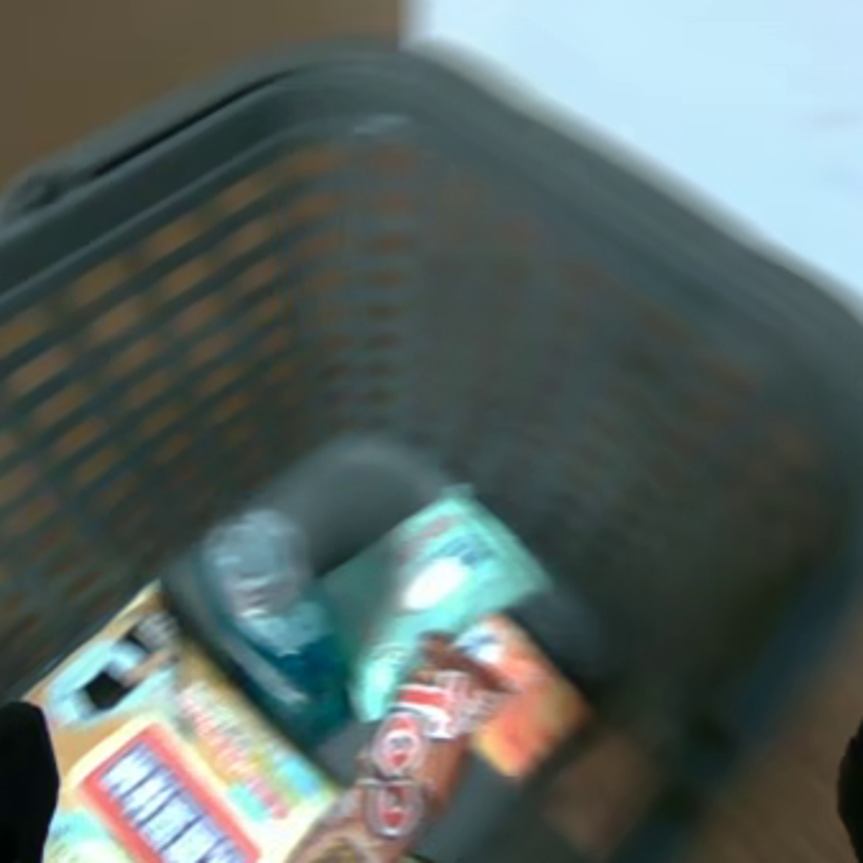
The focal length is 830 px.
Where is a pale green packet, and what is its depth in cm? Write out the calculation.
Location: (450, 570)
Endpoints: (348, 650), (504, 529)
Size in pixels = sqrt((504 - 348)^2 + (650 - 529)^2) = 197 px
Real size ≈ 11.2 cm
Distance = focal length * real size / size in pixels = 830 * 11.2 / 197 = 47.2 cm
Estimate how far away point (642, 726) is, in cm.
47.9
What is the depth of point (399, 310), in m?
0.445
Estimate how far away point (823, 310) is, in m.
0.288
